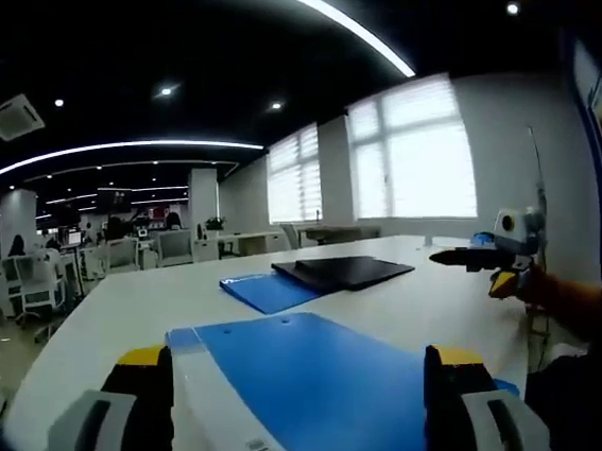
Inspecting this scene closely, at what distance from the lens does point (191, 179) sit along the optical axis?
5.514m

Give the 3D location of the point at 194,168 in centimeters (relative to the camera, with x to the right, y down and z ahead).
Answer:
(-289.3, -161.9, 553.4)

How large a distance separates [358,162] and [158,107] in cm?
313.9

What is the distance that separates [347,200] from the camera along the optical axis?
3.226 m

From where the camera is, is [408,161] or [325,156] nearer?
[408,161]

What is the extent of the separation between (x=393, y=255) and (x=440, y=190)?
1.742m

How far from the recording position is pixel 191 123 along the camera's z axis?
3.346 m

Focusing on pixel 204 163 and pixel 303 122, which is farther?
pixel 204 163

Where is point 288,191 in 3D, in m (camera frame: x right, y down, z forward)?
(-0.254, -0.678, 4.442)

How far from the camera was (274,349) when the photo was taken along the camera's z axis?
215 millimetres

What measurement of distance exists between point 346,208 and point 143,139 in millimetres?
3791

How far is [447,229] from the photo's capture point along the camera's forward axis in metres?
2.096

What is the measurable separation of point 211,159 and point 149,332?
5760mm

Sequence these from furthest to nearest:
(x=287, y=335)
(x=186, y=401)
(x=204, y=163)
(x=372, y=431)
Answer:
(x=204, y=163)
(x=287, y=335)
(x=186, y=401)
(x=372, y=431)

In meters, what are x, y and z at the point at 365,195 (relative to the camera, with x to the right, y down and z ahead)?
(0.890, -0.419, 2.994)

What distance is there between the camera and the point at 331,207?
350.2 centimetres

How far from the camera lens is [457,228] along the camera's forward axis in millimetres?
2003

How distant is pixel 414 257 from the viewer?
85.7cm

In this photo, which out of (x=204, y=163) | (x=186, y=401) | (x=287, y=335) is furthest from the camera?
(x=204, y=163)

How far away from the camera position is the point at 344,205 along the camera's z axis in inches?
129.38

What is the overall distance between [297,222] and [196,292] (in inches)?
146.98

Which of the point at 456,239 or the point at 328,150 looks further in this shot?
the point at 328,150

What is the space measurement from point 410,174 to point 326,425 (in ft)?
9.102
